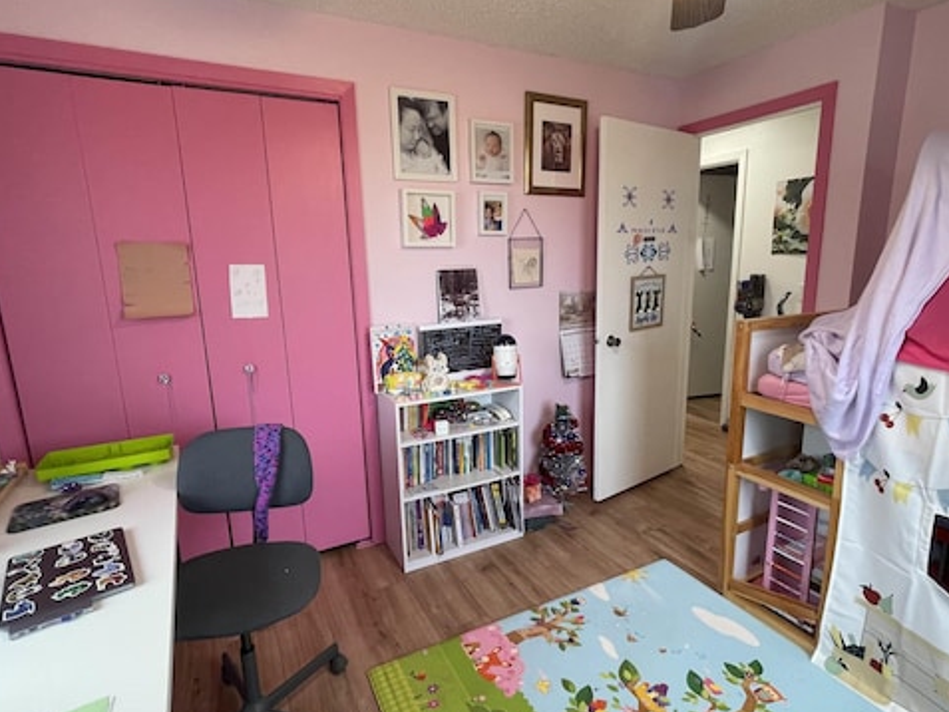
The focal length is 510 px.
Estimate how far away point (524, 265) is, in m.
2.684
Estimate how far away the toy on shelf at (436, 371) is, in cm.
236.3
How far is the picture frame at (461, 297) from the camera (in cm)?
251.8
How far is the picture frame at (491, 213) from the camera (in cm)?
253.9
